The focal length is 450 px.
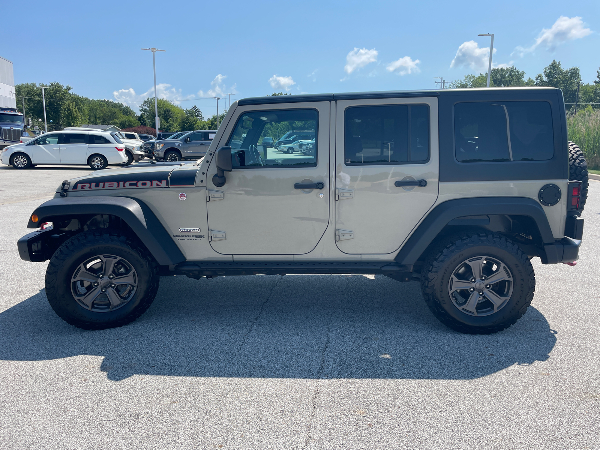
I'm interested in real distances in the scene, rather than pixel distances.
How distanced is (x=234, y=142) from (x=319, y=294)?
193 centimetres

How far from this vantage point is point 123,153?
2017 centimetres

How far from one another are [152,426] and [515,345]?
9.21ft

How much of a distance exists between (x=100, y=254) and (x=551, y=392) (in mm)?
3586

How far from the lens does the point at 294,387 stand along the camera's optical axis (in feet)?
10.1

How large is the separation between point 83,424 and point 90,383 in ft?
1.62

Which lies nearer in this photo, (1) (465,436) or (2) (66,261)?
(1) (465,436)

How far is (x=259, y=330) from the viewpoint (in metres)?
3.98

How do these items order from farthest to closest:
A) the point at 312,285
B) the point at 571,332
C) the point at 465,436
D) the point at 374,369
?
the point at 312,285 > the point at 571,332 > the point at 374,369 > the point at 465,436

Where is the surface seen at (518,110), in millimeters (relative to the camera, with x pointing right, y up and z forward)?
(1849, 968, 3824)

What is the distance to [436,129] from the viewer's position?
151 inches

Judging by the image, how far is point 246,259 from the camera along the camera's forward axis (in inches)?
160

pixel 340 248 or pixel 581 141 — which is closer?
pixel 340 248

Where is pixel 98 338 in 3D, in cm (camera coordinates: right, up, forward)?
(-170, -96, 383)

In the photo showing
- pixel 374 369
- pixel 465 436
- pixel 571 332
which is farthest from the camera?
pixel 571 332

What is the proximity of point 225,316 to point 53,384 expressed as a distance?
1563 mm

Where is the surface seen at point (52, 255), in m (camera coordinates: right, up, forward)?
(-2.24, -0.28, 4.09)

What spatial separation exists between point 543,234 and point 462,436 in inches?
80.0

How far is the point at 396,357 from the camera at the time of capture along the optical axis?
347cm

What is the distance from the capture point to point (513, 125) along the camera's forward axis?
12.6 ft

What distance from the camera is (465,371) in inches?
128

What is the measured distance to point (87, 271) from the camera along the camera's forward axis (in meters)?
3.94

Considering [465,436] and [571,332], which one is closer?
[465,436]
